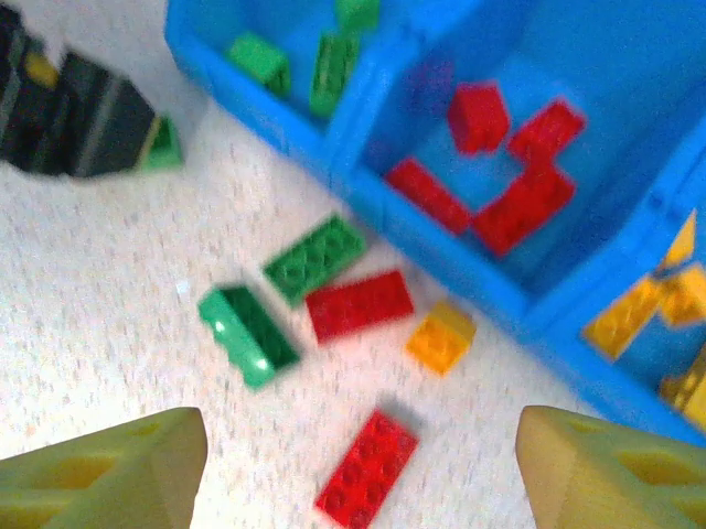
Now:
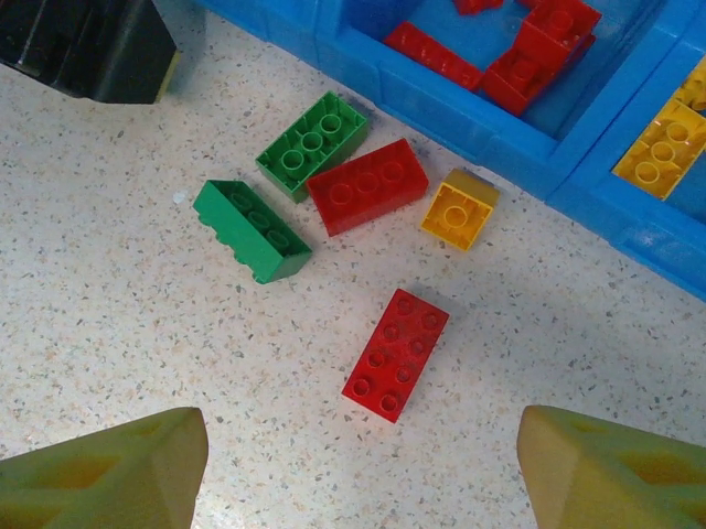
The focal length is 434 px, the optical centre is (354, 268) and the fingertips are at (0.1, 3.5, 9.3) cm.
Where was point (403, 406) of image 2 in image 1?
[369, 523]
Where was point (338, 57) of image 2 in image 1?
[349, 190]
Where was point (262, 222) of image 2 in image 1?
[259, 329]
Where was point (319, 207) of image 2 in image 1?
[312, 319]
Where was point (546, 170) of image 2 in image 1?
[520, 324]
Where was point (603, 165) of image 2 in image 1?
[568, 333]
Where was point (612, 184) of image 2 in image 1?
[574, 347]
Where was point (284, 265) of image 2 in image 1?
[273, 370]
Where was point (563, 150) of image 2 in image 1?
[536, 311]
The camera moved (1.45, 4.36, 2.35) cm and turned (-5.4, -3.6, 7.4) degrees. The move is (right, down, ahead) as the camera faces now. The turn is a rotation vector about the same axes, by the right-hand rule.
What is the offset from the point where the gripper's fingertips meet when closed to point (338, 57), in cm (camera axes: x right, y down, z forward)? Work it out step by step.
Match in image 1: (349, 190)
Lens distortion: small
With the camera's turn undone = (349, 190) rotated by (5.4, 3.6, -7.4) degrees = (364, 147)
Parallax in y = 147 - 57 = 90 px
Pixels from centre = 147 - 268 = -121 px
Depth = (focal length · move down - pixels from centre · move ahead) / parallax = (434 · 4.36 - (-121) · 2.35) / 90 = (1892.24 - (-284.35)) / 90 = 2176.59 / 90 = 24.2 cm
Right of the camera ≈ -0.9 cm
Down from the camera ≈ -11.9 cm
From the fingertips = (right, down, depth) - fingertips = (-0.9, -11.9, 24.2) - (0.1, 3.5, 9.3) = (-1.0, -15.4, 14.9) cm
Between the fingers? no
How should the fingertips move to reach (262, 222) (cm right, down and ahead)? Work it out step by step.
Match in image 1: (259, 329)
Lens distortion: small
With the camera's turn undone = (259, 329) rotated by (5.4, 3.6, -7.4) degrees = (294, 297)
Parallax in y = 297 - 222 = 75 px
Pixels from centre = 297 - 268 = 29 px
Depth = (focal length · move down - pixels from centre · move ahead) / parallax = (434 · 4.36 - 29 · 2.35) / 75 = (1892.24 - 68.15) / 75 = 1824.09 / 75 = 24.3 cm
Right of the camera = (x - centre x) · depth / focal length = (262 - 354) · 24.3 / 434 = -5.2 cm
Down from the camera = (y - centre y) · depth / focal length = (222 - 268) · 24.3 / 434 = -2.6 cm
From the fingertips = (right, down, depth) - fingertips = (-5.2, -2.6, 24.3) - (0.1, 3.5, 9.3) = (-5.3, -6.1, 15.0) cm
Between the fingers? no
